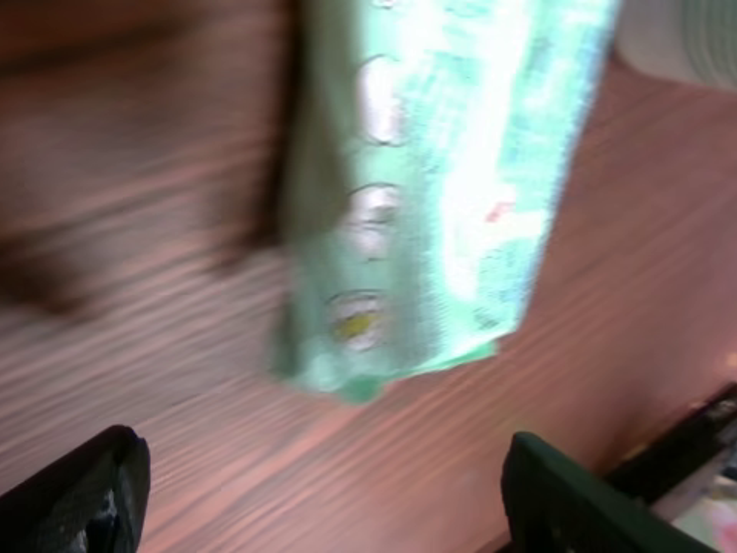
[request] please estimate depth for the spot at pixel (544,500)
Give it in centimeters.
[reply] 8.2cm
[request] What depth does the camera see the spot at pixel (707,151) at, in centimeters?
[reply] 19.9cm
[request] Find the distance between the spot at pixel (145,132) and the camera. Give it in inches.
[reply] 3.5in
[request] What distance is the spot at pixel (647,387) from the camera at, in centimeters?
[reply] 29.8cm
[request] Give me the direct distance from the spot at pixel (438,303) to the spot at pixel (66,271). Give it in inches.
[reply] 3.0in
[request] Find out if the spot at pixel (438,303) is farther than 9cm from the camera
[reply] yes
